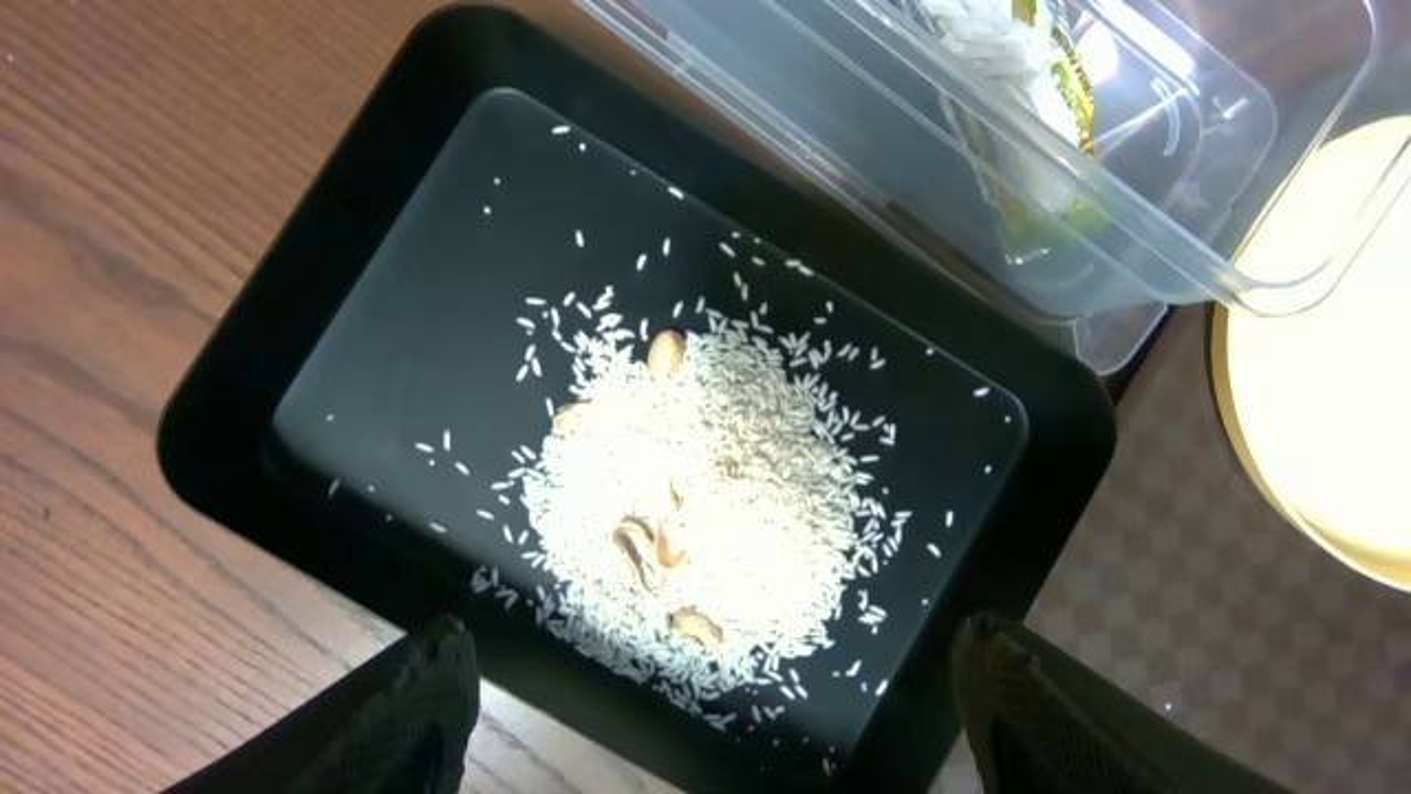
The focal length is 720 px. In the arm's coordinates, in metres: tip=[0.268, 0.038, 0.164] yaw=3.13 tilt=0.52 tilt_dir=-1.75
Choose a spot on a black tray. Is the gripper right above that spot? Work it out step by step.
Black tray: at (360, 356)
Spot straight below the gripper: (663, 517)
Error right in the image ≈ -0.112 m
Error up in the image ≈ 0.057 m
Image right, in the arm's axes = (cos(yaw), sin(yaw)) = (cos(3.13), sin(3.13)) = (-1.000, 0.012)
Image up, in the arm's axes = (-sin(yaw), cos(yaw)) = (-0.012, -1.000)
Move = error right × image right + error up × image up = -0.112 × (-1.000, 0.012) + 0.057 × (-0.012, -1.000) = (0.111, -0.058) m
Target = tip + move = (0.268, 0.038) + (0.111, -0.058) = (0.379, -0.020) m
Distance to move = √(0.111² + (-0.058)²) = 0.125 m
Lined up (within 0.02 m)? 0.125 ≥ 0.02, so no
